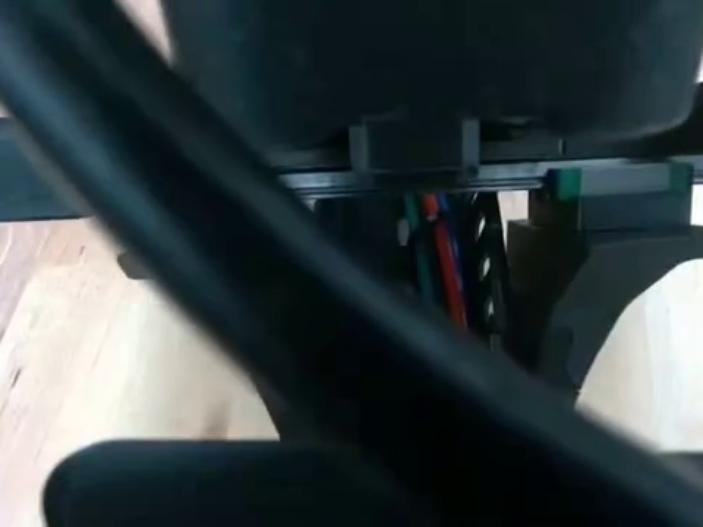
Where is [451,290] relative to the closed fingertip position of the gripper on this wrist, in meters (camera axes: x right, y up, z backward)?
(0.012, 0.012, -0.011)

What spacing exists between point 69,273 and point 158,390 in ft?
0.172

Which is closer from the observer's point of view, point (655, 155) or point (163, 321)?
point (655, 155)

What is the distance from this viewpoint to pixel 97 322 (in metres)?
0.150

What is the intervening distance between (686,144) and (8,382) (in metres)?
0.187

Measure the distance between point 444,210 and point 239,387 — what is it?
0.079 metres

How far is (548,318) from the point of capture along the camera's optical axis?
0.338 ft

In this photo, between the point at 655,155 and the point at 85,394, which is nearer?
the point at 655,155

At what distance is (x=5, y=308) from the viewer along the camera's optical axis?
0.505 ft

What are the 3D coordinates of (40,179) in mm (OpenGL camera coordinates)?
(-64, 17, -98)

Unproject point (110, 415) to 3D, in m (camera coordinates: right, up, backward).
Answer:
(-0.070, -0.044, -0.139)

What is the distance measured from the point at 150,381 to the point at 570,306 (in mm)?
118

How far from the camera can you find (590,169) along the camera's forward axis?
0.091 m

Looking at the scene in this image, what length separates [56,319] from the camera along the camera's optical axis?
0.151 meters

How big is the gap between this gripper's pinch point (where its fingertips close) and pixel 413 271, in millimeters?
22

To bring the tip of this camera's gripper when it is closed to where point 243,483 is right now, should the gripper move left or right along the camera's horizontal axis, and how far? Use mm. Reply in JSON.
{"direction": "left", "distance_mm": 22}

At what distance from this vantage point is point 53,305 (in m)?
0.153

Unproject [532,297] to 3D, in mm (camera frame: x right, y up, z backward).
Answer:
(42, -8, -110)

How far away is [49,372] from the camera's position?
145 mm

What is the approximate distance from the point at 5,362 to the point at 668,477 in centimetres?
17.3

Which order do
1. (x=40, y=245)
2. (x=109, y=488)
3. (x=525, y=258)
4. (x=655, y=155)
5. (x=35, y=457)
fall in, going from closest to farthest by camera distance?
(x=109, y=488)
(x=655, y=155)
(x=525, y=258)
(x=35, y=457)
(x=40, y=245)

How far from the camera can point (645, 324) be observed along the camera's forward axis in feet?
0.475

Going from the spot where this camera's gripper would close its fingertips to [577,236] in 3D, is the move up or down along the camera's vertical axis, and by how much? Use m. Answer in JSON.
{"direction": "up", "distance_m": 0.025}

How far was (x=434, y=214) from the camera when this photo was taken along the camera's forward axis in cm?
12.2

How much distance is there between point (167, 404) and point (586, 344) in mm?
115

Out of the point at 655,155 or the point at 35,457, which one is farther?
the point at 35,457

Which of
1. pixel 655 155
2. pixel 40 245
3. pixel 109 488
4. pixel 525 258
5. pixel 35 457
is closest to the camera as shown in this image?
pixel 109 488
